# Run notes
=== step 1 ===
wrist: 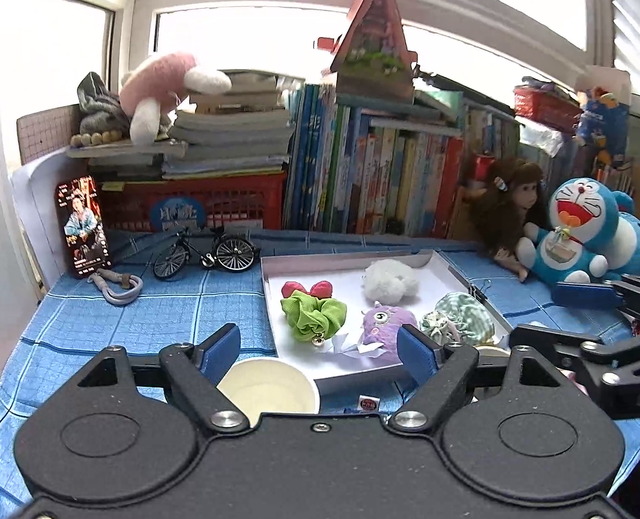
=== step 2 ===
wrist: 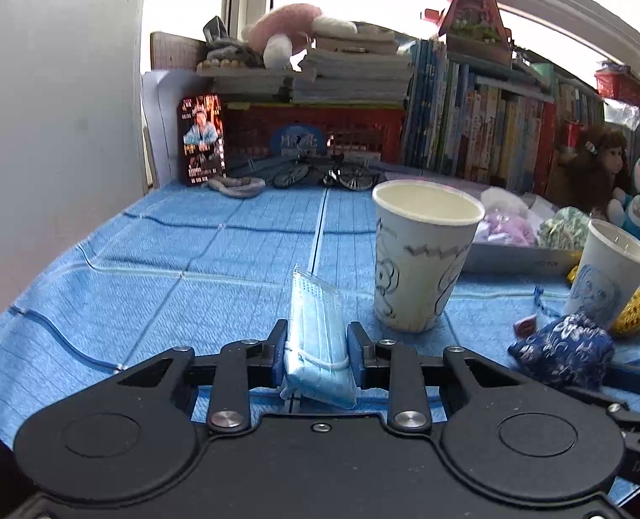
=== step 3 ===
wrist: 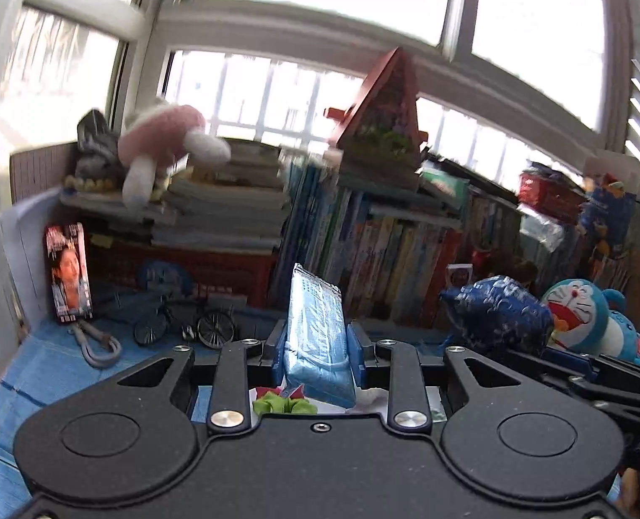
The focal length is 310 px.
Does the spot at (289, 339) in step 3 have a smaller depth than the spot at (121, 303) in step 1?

yes

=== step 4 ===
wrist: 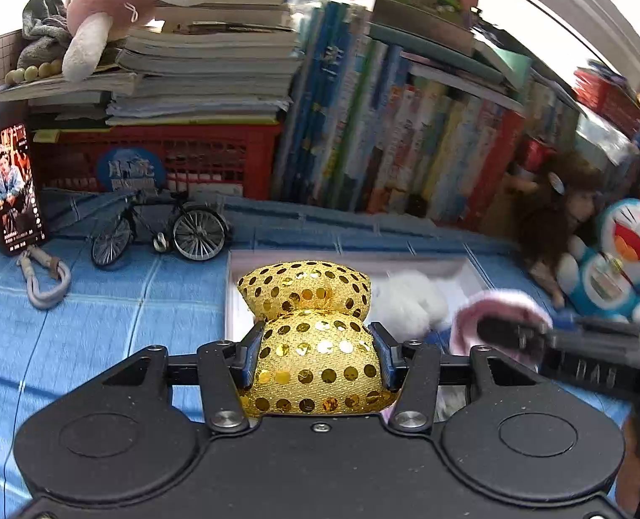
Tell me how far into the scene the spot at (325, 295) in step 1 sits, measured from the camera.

around 392 millimetres

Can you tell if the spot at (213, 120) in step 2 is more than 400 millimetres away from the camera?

yes

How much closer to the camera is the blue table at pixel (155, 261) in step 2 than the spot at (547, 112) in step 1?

327 millimetres

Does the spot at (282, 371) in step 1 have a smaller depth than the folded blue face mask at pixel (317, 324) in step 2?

no

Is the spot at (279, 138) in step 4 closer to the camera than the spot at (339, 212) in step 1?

yes

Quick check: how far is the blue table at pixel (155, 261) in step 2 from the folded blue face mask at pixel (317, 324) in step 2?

around 203 millimetres

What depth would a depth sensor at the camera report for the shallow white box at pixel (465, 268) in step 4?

around 385 millimetres

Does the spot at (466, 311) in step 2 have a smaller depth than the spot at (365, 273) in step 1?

yes

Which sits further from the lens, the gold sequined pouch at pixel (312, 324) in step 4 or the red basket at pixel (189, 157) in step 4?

the red basket

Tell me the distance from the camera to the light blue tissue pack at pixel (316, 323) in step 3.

around 140 millimetres

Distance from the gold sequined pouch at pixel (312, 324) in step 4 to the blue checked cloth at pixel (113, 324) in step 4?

around 227 millimetres

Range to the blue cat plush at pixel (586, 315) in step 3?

around 417 millimetres

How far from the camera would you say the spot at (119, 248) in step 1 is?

around 473 millimetres

